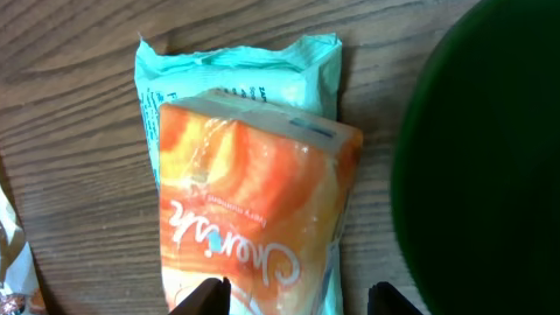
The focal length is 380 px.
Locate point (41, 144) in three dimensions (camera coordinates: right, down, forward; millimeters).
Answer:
(-124, -7, 203)

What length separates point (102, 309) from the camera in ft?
0.710

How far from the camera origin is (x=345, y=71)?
0.443 feet

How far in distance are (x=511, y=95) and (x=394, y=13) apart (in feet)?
0.150

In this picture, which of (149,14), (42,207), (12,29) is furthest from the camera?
(42,207)

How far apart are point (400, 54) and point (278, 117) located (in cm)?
5.3

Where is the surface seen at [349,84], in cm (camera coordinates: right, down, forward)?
(2.5, -2.6, 13.6)

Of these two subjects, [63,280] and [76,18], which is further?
[63,280]

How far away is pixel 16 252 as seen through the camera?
0.225 metres

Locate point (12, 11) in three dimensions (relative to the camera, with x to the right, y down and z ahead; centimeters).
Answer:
(-12.8, -7.0, 18.9)

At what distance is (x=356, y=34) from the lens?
0.131 metres

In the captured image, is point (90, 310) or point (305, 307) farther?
point (90, 310)

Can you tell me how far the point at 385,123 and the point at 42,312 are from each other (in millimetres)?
218

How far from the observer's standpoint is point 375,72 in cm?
13.1

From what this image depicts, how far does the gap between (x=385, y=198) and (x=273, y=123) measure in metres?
0.064

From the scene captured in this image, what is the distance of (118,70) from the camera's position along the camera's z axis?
6.80 inches

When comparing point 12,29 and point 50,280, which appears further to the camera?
point 50,280

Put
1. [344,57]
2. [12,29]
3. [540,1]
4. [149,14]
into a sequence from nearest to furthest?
[540,1] < [344,57] < [149,14] < [12,29]

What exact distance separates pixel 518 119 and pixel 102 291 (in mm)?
216

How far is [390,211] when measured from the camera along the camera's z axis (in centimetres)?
14.1

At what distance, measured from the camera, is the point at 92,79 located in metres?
0.179

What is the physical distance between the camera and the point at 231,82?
12.0cm

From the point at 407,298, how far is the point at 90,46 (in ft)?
0.573
